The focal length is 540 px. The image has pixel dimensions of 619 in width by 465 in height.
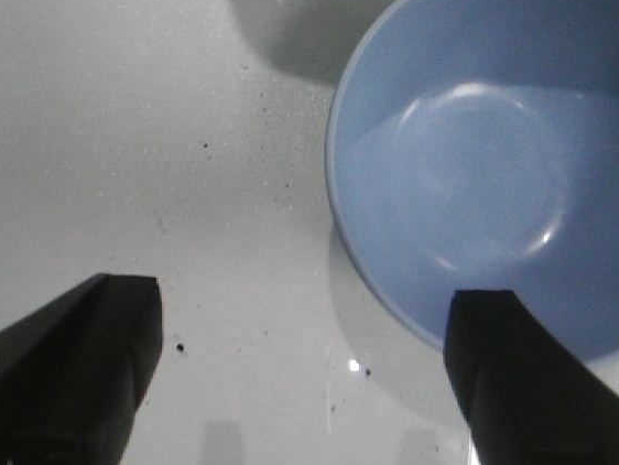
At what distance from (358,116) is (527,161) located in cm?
7.9

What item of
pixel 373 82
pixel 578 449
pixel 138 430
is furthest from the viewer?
pixel 138 430

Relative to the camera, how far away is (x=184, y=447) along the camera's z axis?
0.225m

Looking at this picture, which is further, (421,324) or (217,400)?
(217,400)

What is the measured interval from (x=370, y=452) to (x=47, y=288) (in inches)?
5.81

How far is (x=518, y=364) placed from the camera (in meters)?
0.088

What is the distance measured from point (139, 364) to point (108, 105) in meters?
0.162

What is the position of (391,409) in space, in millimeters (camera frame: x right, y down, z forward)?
(34, 72, 227)

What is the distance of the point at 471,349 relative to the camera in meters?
0.096

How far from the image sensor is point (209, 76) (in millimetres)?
228

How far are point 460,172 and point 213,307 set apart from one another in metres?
0.118

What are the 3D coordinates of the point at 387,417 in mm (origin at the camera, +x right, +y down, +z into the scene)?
(32, 75, 227)

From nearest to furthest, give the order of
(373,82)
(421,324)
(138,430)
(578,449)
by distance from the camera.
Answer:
(578,449), (421,324), (373,82), (138,430)

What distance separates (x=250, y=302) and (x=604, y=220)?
144 millimetres

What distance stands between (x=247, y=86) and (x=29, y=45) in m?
0.094

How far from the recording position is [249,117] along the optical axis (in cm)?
22.8

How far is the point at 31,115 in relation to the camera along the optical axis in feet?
0.744

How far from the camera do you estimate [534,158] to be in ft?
0.745

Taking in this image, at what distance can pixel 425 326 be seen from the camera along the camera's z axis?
174 millimetres

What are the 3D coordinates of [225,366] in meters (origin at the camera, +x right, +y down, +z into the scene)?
(-0.035, 0.055, 0.226)

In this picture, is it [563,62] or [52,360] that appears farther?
[563,62]

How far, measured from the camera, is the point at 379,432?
227 millimetres
